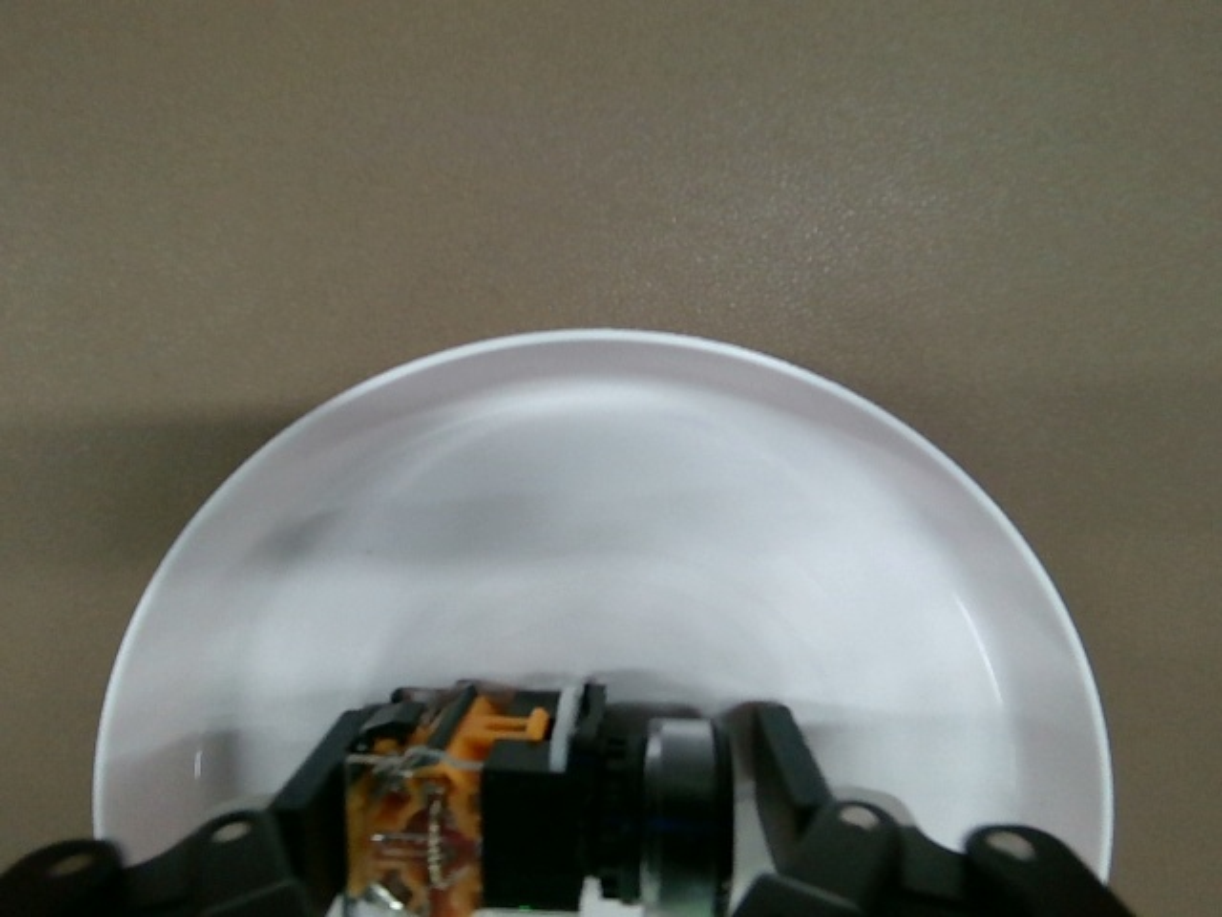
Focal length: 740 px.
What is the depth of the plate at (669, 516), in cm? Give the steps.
Actual span ≈ 16.2 cm
Edge pixels: (147, 589), (1062, 606)
Apparent span = √((1062 − 147)² + (606 − 589)²) = 915 px
Distance = focal length × actual span / apparent span = 740 × 16.2 / 915 = 13.1 cm
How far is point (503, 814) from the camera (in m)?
0.122
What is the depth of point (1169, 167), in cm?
13.8
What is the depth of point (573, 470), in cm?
14.1
